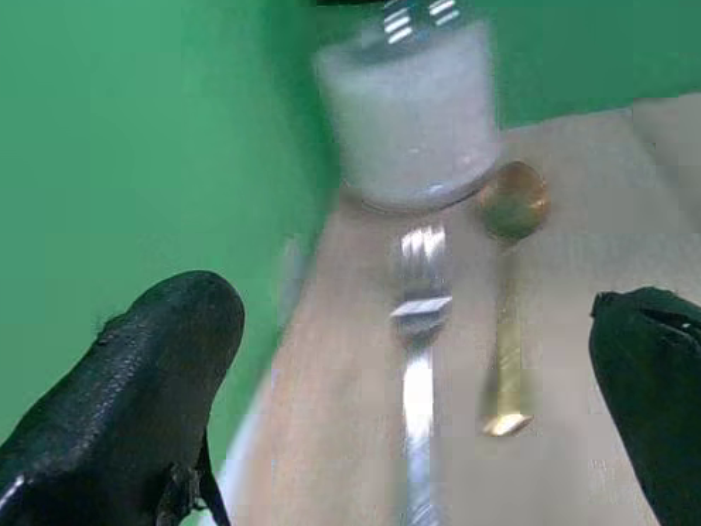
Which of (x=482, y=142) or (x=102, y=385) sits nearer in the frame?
(x=102, y=385)

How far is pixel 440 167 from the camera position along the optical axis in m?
0.352

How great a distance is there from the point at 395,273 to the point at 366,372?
2.78 inches

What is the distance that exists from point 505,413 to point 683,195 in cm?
18.2

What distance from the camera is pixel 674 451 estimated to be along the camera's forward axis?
0.074 metres

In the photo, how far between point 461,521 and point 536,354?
0.278 feet

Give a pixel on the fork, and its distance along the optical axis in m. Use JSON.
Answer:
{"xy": [419, 396], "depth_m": 0.260}

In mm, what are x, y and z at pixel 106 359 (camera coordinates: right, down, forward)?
(-29, 12, 70)

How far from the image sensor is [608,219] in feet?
1.065

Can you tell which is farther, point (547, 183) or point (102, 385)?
point (547, 183)

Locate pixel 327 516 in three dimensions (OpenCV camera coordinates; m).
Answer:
(-0.009, 0.100, 0.228)

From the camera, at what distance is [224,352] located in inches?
3.76

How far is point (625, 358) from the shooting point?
8.5 cm

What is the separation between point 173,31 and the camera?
245 millimetres

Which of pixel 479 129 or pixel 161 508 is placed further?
pixel 479 129

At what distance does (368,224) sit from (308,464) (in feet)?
0.553

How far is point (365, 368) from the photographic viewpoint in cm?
27.9

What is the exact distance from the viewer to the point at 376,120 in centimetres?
33.9

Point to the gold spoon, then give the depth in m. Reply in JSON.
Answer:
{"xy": [509, 300], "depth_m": 0.292}
